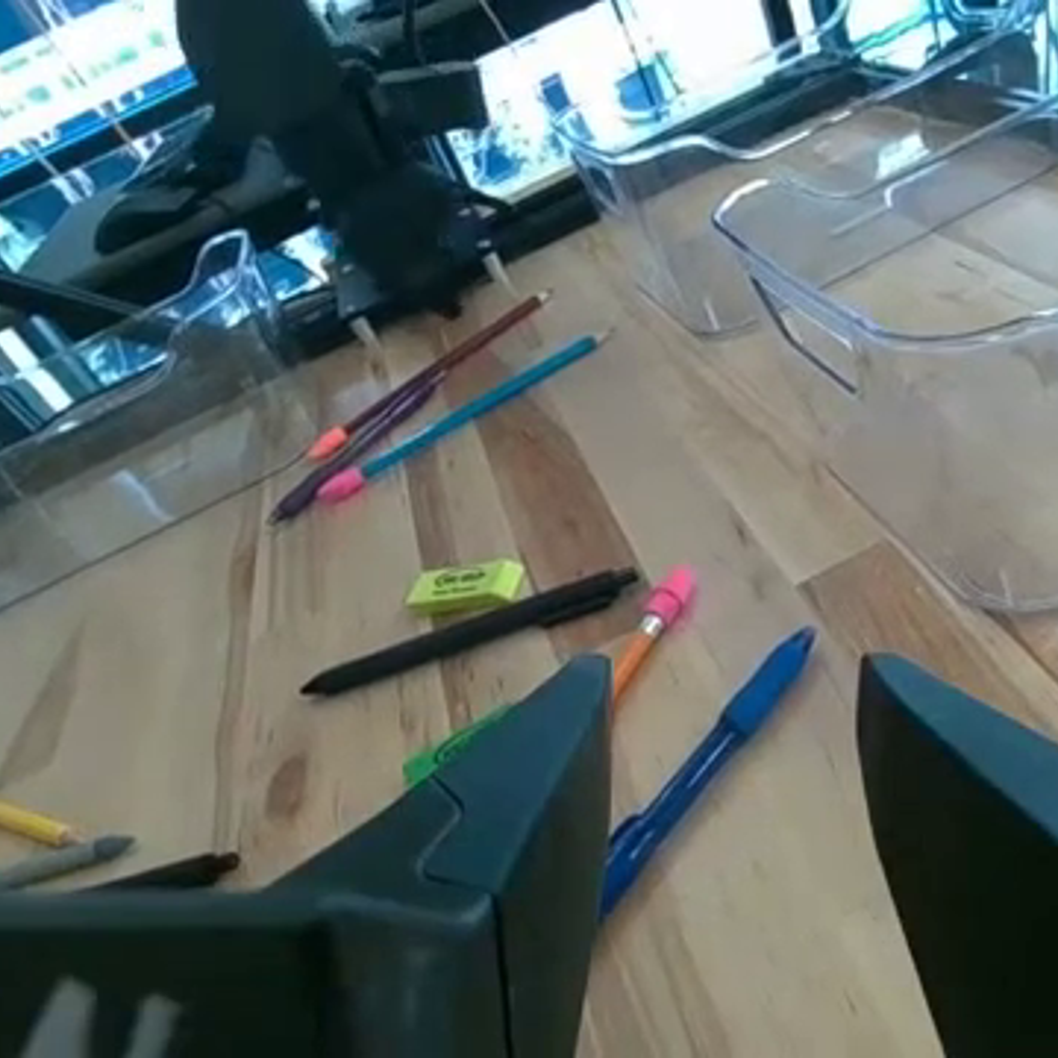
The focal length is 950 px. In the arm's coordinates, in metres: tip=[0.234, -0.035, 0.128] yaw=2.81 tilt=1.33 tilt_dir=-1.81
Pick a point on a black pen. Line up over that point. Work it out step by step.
Black pen: pixel (583, 598)
Where the gripper would land: below the picture
Error right in the picture ≈ -0.090 m
Error up in the picture ≈ 0.205 m
Picture right, in the arm's axes = (cos(yaw), sin(yaw)) = (cos(2.81), sin(2.81)) = (-0.946, 0.326)
Picture up, in the arm's axes = (-sin(yaw), cos(yaw)) = (-0.326, -0.946)
Move = error right × picture right + error up × picture up = -0.090 × (-0.946, 0.326) + 0.205 × (-0.326, -0.946) = (0.018, -0.223) m
Goal = tip + move = (0.234, -0.035) + (0.018, -0.223) = (0.252, -0.258) m
Length of the move = √(0.018² + (-0.223)²) = 0.224 m
Lined up to begin with (within 0.02 m)? 0.224 ≥ 0.02, so no
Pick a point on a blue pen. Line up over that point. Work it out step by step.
Blue pen: pixel (648, 827)
Where the gripper would land: below the picture
Error right in the picture ≈ -0.063 m
Error up in the picture ≈ 0.095 m
Picture right, in the arm's axes = (cos(yaw), sin(yaw)) = (cos(2.81), sin(2.81)) = (-0.946, 0.326)
Picture up, in the arm's axes = (-sin(yaw), cos(yaw)) = (-0.326, -0.946)
Move = error right × picture right + error up × picture up = -0.063 × (-0.946, 0.326) + 0.095 × (-0.326, -0.946) = (0.029, -0.110) m
Goal = tip + move = (0.234, -0.035) + (0.029, -0.110) = (0.263, -0.145) m
Length of the move = √(0.029² + (-0.110)²) = 0.114 m
Lined up to begin with (within 0.02 m)? 0.114 ≥ 0.02, so no
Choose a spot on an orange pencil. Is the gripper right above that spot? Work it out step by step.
Orange pencil: pixel (674, 592)
Where the gripper would land: below the picture
Error right in the picture ≈ -0.053 m
Error up in the picture ≈ 0.193 m
Picture right, in the arm's axes = (cos(yaw), sin(yaw)) = (cos(2.81), sin(2.81)) = (-0.946, 0.326)
Picture up, in the arm's axes = (-sin(yaw), cos(yaw)) = (-0.326, -0.946)
Move = error right × picture right + error up × picture up = -0.053 × (-0.946, 0.326) + 0.193 × (-0.326, -0.946) = (-0.013, -0.200) m
Goal = tip + move = (0.234, -0.035) + (-0.013, -0.200) = (0.221, -0.235) m
Length of the move = √((-0.013)² + (-0.200)²) = 0.200 m
Lined up (within 0.02 m)? 0.200 ≥ 0.02, so no
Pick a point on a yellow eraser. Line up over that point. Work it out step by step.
Yellow eraser: pixel (451, 589)
Where the gripper would land: below the picture
Error right in the picture ≈ -0.150 m
Error up in the picture ≈ 0.233 m
Picture right, in the arm's axes = (cos(yaw), sin(yaw)) = (cos(2.81), sin(2.81)) = (-0.946, 0.326)
Picture up, in the arm's axes = (-sin(yaw), cos(yaw)) = (-0.326, -0.946)
Move = error right × picture right + error up × picture up = -0.150 × (-0.946, 0.326) + 0.233 × (-0.326, -0.946) = (0.066, -0.269) m
Goal = tip + move = (0.234, -0.035) + (0.066, -0.269) = (0.300, -0.304) m
Length of the move = √(0.066² + (-0.269)²) = 0.277 m
Lined up to begin with (within 0.02 m)? 0.277 ≥ 0.02, so no
